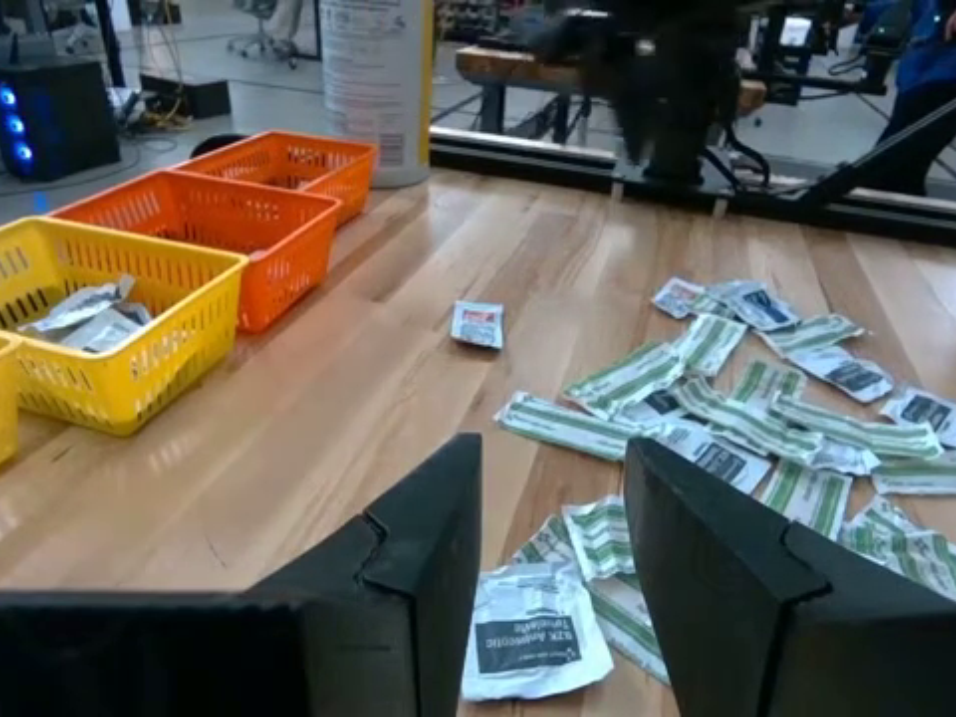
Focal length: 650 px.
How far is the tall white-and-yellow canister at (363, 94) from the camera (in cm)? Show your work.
True size: about 10.5 cm
Endpoints: (323, 94), (431, 94)
Apparent size = 431 - 323 = 108 px
Distance = focal length * true size / apparent size = 650 * 10.5 / 108 = 63.2 cm
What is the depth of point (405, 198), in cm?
64.7
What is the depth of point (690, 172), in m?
0.68
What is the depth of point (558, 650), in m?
0.23
